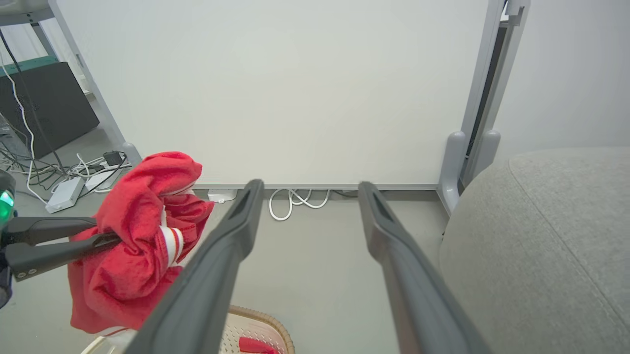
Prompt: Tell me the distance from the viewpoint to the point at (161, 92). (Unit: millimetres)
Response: 631 millimetres

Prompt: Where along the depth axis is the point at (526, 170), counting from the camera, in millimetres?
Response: 287 millimetres

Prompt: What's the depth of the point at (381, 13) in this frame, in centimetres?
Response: 46.8 centimetres

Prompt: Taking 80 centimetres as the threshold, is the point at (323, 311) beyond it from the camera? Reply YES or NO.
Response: NO

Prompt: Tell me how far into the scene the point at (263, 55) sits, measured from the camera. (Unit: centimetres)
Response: 54.4 centimetres

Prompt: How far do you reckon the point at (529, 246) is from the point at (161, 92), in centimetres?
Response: 79.1 centimetres

